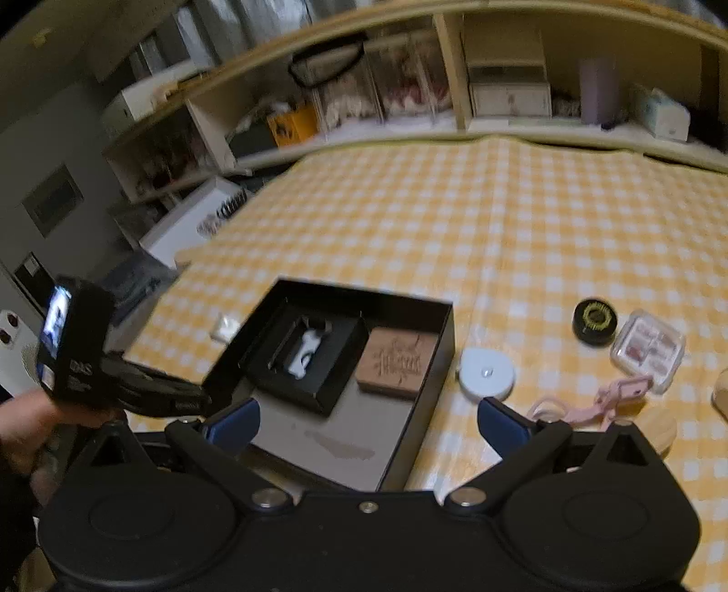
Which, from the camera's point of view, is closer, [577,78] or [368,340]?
[368,340]

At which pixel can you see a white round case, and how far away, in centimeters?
[486,374], 28.9 centimeters

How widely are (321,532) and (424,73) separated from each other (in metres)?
0.73

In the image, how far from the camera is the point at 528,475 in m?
0.06

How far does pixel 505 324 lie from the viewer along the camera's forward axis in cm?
33.0

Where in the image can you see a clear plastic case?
(649, 349)

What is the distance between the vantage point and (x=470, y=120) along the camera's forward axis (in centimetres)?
58.1

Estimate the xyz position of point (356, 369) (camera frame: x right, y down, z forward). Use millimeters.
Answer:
(-14, 52, 326)

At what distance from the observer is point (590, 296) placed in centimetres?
31.4

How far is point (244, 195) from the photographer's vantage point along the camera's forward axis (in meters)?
0.85

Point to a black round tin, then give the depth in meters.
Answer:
(594, 321), 0.280 meters

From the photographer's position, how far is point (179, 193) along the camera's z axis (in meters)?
1.04

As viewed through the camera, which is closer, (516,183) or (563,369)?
(563,369)

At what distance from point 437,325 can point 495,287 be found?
0.10m

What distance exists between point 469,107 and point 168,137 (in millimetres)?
1228

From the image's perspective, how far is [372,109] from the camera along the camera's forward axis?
2.265ft

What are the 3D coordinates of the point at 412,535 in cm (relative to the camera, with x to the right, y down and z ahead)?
(0.7, 3.6, 4.6)

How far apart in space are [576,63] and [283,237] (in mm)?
746

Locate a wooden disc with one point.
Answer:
[655, 426]

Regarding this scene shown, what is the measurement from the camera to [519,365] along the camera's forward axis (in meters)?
0.30

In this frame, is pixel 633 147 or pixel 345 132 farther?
pixel 345 132
